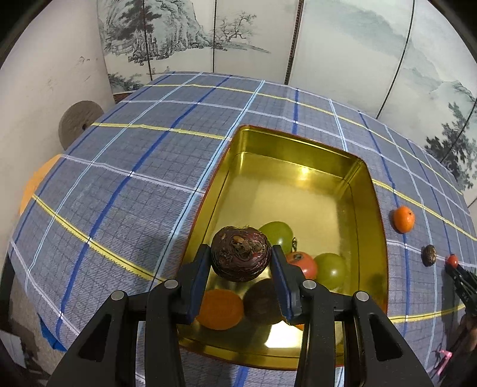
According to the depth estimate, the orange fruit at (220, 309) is 4.6 in from the camera.
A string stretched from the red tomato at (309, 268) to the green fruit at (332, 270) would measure 1.1 in.
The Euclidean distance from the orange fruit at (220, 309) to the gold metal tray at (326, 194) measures 7.5 in.
